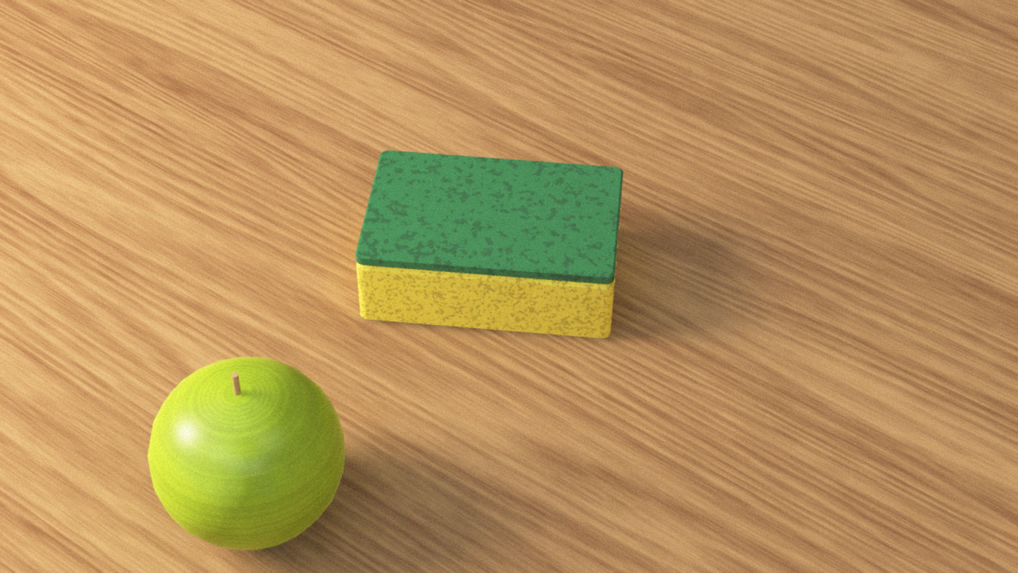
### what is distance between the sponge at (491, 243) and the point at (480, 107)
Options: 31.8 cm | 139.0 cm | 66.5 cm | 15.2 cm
15.2 cm

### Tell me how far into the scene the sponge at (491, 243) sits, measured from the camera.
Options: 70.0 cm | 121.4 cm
70.0 cm

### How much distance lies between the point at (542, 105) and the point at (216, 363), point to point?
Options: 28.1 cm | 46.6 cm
28.1 cm

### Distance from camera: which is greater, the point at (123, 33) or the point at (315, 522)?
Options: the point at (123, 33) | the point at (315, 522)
the point at (123, 33)

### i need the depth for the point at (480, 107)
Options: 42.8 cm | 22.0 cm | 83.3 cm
83.3 cm

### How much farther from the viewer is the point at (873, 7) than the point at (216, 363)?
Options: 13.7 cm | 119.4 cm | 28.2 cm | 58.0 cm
28.2 cm

